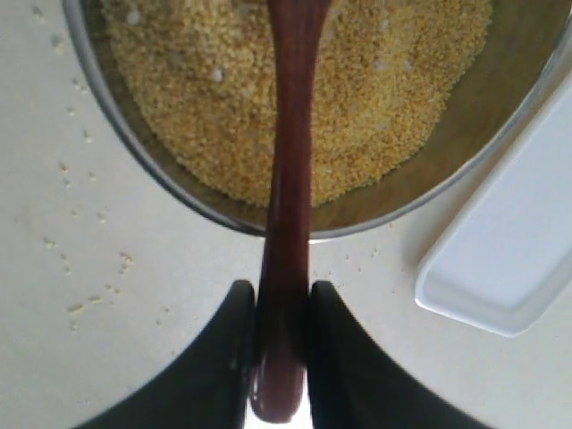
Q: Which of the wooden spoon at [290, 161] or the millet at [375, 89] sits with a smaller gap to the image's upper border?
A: The millet
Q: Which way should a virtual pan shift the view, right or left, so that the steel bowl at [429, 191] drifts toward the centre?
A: Right
